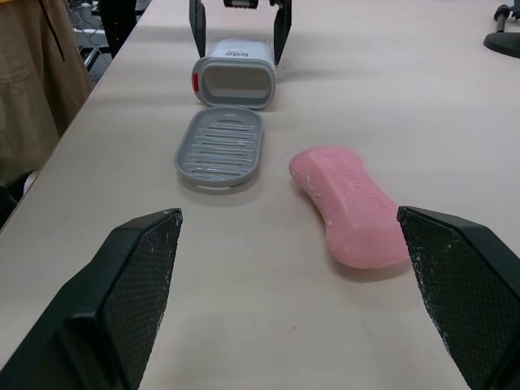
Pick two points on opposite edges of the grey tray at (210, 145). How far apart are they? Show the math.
Real size ≈ 5.8 cm
Endpoints: (181, 142), (259, 151)
Size in the image = √((259 - 181)² + (151 - 142)²) = 79 px
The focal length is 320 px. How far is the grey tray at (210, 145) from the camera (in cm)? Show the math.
Depth = focal length × real size / size in the image = 320 × 5.8 / 79 = 23.5 cm
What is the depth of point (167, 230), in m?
0.088
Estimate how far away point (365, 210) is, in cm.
16.4
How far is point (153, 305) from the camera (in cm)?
7.7
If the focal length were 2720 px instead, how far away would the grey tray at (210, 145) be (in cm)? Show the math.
Depth = focal length × real size / size in the image = 2720 × 5.8 / 79 = 199.7 cm
